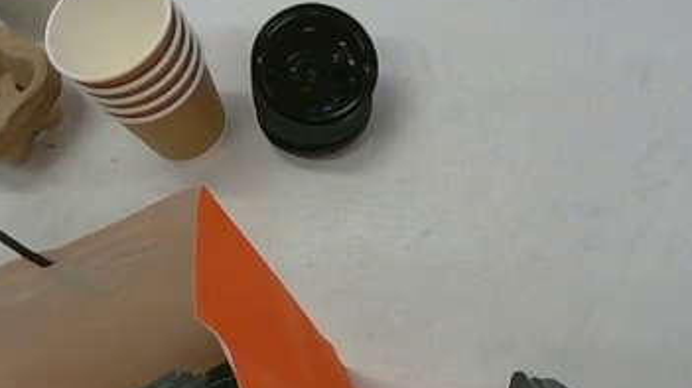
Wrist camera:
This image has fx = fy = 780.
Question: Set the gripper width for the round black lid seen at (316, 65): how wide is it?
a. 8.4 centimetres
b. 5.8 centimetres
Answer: a.

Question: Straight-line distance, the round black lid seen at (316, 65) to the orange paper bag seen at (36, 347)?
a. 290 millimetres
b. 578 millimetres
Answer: a.

